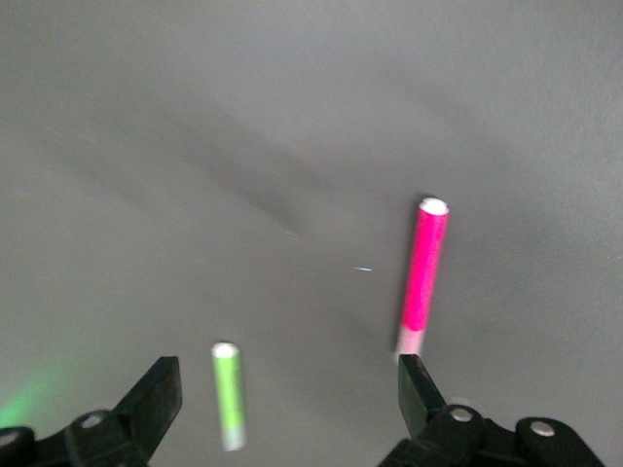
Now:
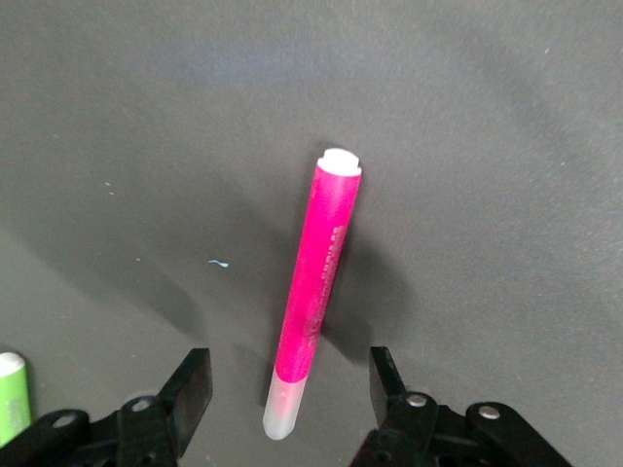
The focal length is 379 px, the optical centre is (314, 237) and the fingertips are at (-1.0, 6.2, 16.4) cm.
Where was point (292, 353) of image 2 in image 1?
[415, 310]
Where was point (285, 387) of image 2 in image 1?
[411, 334]
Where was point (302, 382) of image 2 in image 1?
[423, 332]
